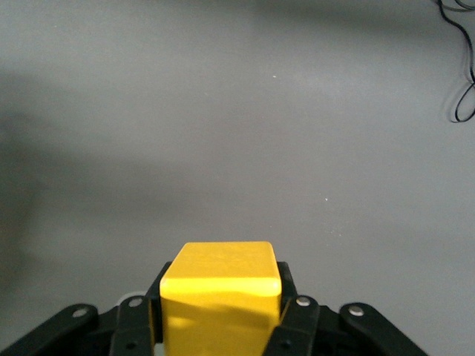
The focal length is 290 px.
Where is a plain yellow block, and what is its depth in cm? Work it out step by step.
Pixel: (221, 288)
Endpoints: (161, 298), (280, 298)
Size in pixels = 280 − 161 = 119 px
Physical size ≈ 4.9 cm
Depth = focal length × physical size ÷ size in pixels = 290 × 4.9 ÷ 119 = 11.9 cm
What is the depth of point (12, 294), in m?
0.659
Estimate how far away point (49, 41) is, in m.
0.512
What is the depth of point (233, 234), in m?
0.602
